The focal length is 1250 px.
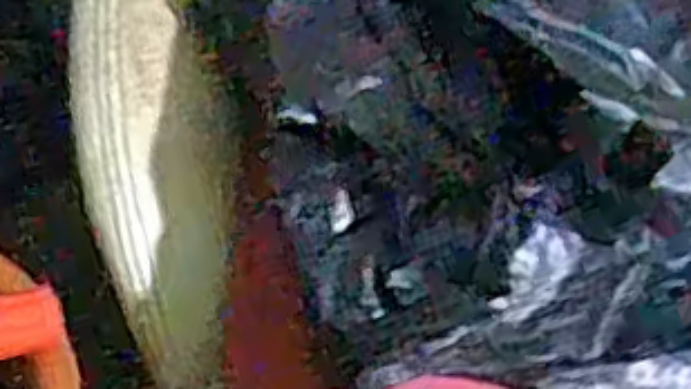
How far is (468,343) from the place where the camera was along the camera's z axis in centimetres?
55.6

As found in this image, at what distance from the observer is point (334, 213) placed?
0.550 meters

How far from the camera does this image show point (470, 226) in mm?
568

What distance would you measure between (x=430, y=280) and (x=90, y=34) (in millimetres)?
222

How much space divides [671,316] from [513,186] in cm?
8.7

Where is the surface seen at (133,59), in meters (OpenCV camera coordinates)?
(-0.108, -0.069, 0.631)

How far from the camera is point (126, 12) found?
25.56 inches

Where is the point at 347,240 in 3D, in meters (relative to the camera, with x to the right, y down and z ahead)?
(0.001, 0.020, 0.556)

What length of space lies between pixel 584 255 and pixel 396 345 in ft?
0.304

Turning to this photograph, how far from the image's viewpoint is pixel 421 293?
1.837ft

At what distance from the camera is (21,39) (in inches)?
36.51

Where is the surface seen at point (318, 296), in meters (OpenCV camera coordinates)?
(-0.012, 0.045, 0.550)

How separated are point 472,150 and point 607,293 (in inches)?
3.36

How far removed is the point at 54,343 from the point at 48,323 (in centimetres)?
1.0

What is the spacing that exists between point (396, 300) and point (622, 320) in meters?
0.098

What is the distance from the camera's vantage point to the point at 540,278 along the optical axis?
1.861 ft

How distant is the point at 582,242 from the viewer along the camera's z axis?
572 mm

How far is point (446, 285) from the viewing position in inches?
22.16
